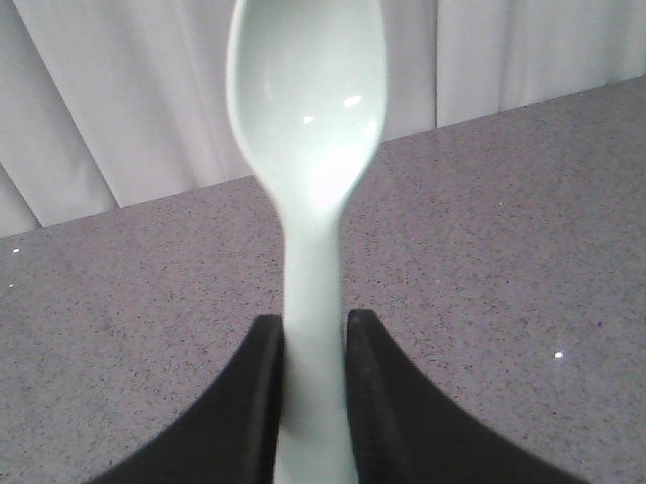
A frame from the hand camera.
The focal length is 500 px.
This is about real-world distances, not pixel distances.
**Question:** Pixel 586,54 is how far from pixel 604,242? Tell me briefly.
**Answer:** Roughly 35.6 cm.

**Question:** Pixel 582,252 is how far from pixel 626,335? Tell me briefly.
**Answer:** Roughly 10.7 cm.

**Question:** Pixel 115,395 is how far from pixel 66,304? Tell me briefly.
**Answer:** Roughly 17.3 cm.

**Question:** How far away does pixel 586,54 sit from the point where this was shot? Tell me briefly.
**Answer:** Roughly 74.6 cm.

**Question:** Estimate the distance between the camera and pixel 66,304. Tell me briefly.
**Answer:** Somewhere near 61.5 cm.

**Question:** From where this photo was taken, how far away is pixel 626,335? Tell me briefly.
**Answer:** Close to 45.0 cm.

**Question:** Depth of pixel 115,395 from the viewer? Tell me briefly.
**Answer:** Pixel 115,395 sits about 50.0 cm away.

